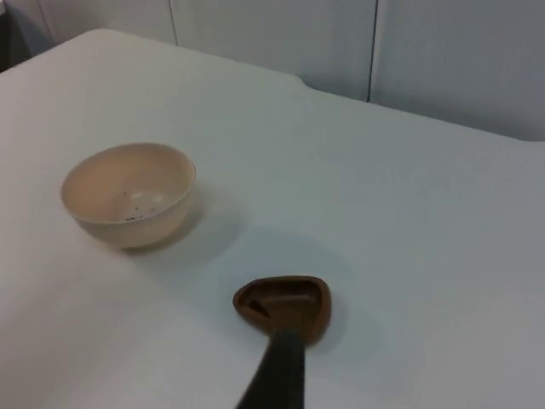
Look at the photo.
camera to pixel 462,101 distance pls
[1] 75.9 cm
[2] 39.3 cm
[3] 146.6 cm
[1]
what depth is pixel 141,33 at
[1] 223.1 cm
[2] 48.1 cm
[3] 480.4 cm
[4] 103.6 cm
[4]
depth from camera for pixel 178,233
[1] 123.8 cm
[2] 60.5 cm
[2]
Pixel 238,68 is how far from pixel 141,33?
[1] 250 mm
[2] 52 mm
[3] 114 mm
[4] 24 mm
[1]
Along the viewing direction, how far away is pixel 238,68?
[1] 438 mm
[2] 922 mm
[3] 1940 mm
[2]
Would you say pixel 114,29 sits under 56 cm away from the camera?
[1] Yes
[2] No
[2]
